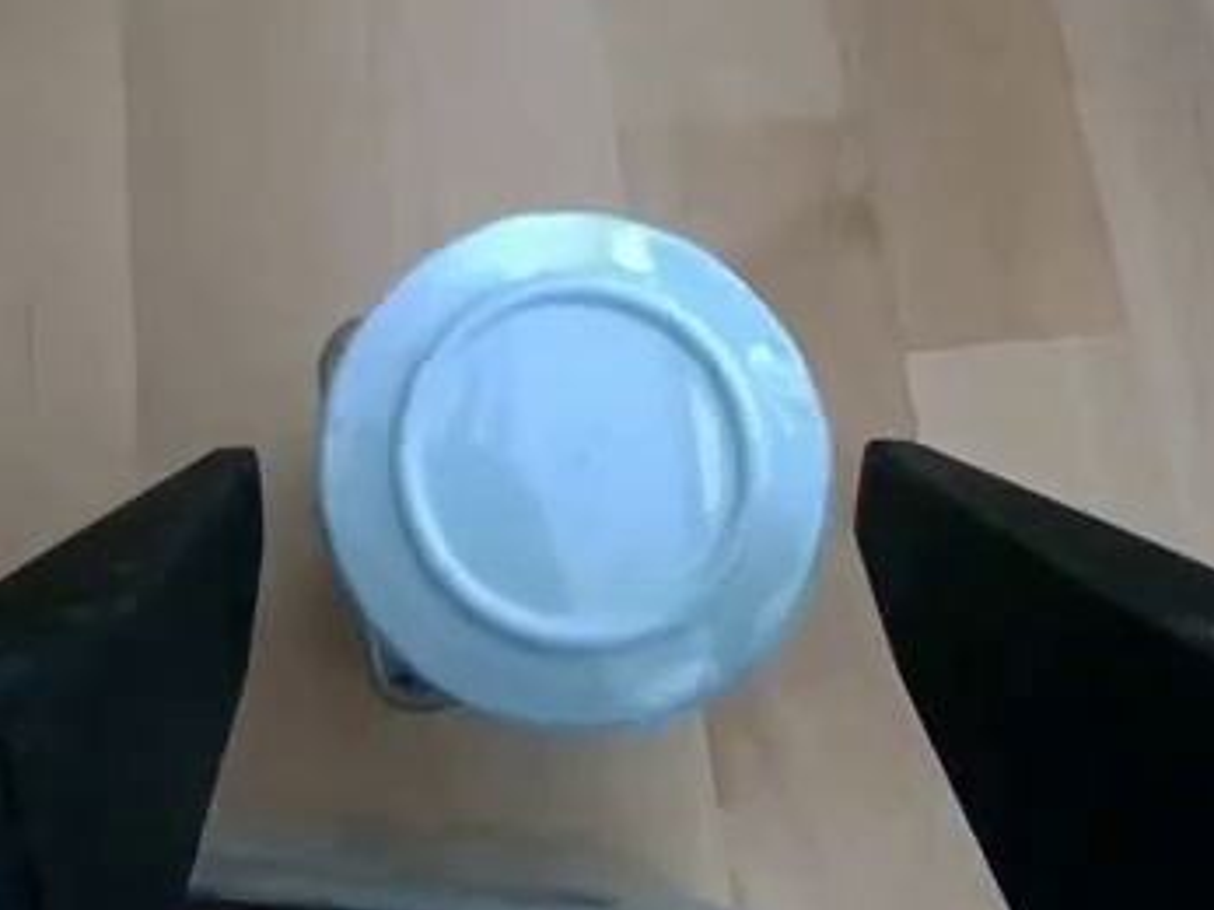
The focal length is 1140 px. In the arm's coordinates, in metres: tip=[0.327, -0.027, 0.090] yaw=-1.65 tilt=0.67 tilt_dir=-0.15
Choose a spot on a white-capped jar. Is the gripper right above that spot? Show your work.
White-capped jar: at (575, 467)
Going straight down, the gripper lands at: (551, 504)
Error right in the picture ≈ 0.000 m
Error up in the picture ≈ 0.001 m
Picture right, in the arm's axes = (cos(yaw), sin(yaw)) = (cos(-1.65), sin(-1.65)) = (-0.079, -0.997)
Picture up, in the arm's axes = (-sin(yaw), cos(yaw)) = (0.997, -0.079)
Move = error right × picture right + error up × picture up = 0.000 × (-0.079, -0.997) + 0.001 × (0.997, -0.079) = (0.001, 0.000) m
Goal = tip + move = (0.327, -0.027) + (0.001, 0.000) = (0.328, -0.027) m
Length of the move = √(0.001² + 0.000²) = 0.001 m
Lined up (within 0.02 m)? 0.001 < 0.02, so yes
